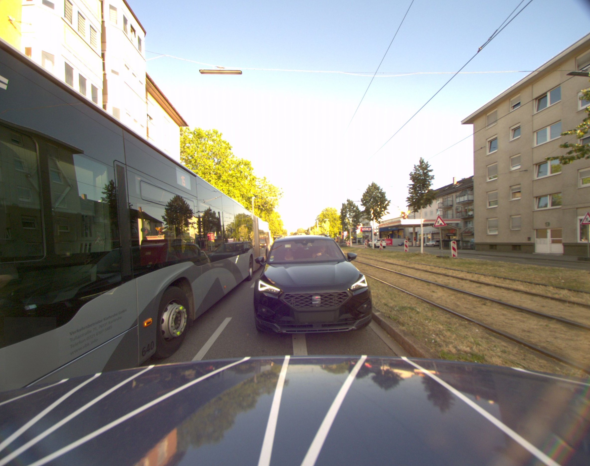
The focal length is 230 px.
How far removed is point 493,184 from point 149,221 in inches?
1185

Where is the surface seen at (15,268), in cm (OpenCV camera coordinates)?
(-167, 21, 128)

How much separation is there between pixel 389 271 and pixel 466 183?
168ft

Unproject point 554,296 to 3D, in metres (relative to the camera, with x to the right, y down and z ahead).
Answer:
(6.95, 1.71, 6.26)

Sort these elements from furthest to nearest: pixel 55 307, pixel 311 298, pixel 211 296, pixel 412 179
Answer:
pixel 412 179
pixel 211 296
pixel 311 298
pixel 55 307

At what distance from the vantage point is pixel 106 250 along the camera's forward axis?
1997 mm

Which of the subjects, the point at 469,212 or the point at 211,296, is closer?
the point at 211,296

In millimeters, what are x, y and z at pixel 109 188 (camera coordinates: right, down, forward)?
(-1745, -411, 2082)

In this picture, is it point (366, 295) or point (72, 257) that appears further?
point (366, 295)

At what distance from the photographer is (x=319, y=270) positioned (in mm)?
4066

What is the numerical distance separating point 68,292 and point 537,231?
28.6 meters

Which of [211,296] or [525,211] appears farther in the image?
[525,211]

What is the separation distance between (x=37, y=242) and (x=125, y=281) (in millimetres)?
788

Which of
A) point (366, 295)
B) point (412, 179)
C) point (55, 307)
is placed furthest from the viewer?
point (412, 179)

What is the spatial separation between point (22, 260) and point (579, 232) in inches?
1058

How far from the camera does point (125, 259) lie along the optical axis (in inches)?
86.0

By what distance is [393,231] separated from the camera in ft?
260

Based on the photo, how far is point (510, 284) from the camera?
7772 millimetres

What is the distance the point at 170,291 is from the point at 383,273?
30.4 ft

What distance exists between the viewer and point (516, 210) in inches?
829

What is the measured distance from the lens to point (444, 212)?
5338 centimetres

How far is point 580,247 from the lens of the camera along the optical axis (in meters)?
16.7

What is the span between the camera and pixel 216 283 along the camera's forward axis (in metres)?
4.82
